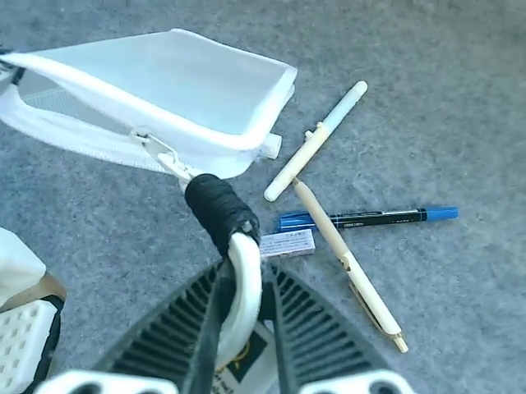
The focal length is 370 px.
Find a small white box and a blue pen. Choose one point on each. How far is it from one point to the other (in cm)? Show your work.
Small white box: at (287, 244), depth: about 26.9 cm
Blue pen: at (365, 217), depth: about 28.7 cm
Gap in the image plane: about 6.4 cm
Depth gap = 28.7 - 26.9 = 1.8 cm
Straight-line distance = sqrt(gap in the image plane^2 + depth gap^2) = sqrt(6.4^2 + 1.8^2) = 6.6 cm
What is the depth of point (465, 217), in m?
0.30
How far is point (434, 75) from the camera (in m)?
0.35
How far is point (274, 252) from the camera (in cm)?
26.6
